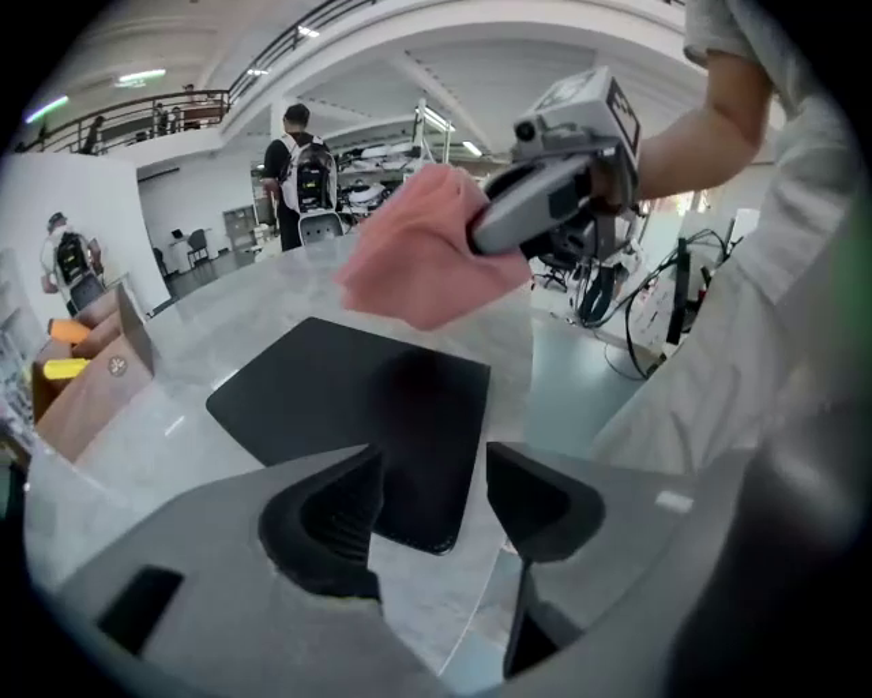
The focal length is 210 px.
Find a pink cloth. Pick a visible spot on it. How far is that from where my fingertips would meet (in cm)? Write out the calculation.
Where the fingertips would meet: pixel (451, 437), depth ≈ 11.0 cm
Pink cloth: pixel (413, 270), depth ≈ 12.0 cm
Ahead = object depth − fingertip depth = 12.0 − 11.0 = 1.0 cm
Right of the fingertips ≈ -2.2 cm
Down from the fingertips ≈ -9.7 cm
Distance = √(ahead² + right² + down²) = √(1.0² + (-2.2)² + (-9.7)²) = 10.0 cm
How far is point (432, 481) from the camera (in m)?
0.117
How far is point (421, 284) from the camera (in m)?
0.125
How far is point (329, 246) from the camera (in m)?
0.550
